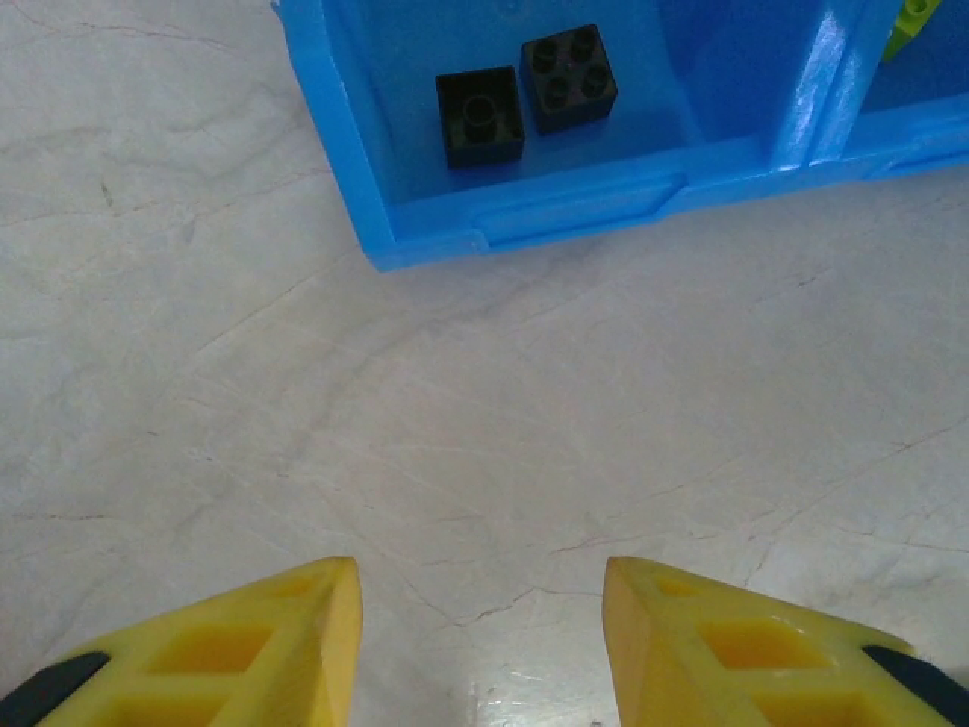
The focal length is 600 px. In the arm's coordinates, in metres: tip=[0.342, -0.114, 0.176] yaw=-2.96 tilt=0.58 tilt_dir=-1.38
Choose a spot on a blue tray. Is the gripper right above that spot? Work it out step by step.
Blue tray: pixel (751, 99)
Where the gripper would land: (480, 497)
Offset right in the picture ≈ 0.093 m
Offset up in the picture ≈ 0.136 m
Picture right, in the arm's axes = (cos(yaw), sin(yaw)) = (cos(-2.96), sin(-2.96)) = (-0.984, -0.181)
Picture up, in the arm's axes = (-sin(yaw), cos(yaw)) = (0.181, -0.984)
Move = offset right × picture right + offset up × picture up = 0.093 × (-0.984, -0.181) + 0.136 × (0.181, -0.984) = (-0.067, -0.151) m
Goal = tip + move = (0.342, -0.114) + (-0.067, -0.151) = (0.275, -0.265) m
Distance to move = √((-0.067)² + (-0.151)²) = 0.165 m
Lined up (within 0.02 m)? 0.165 ≥ 0.02, so no
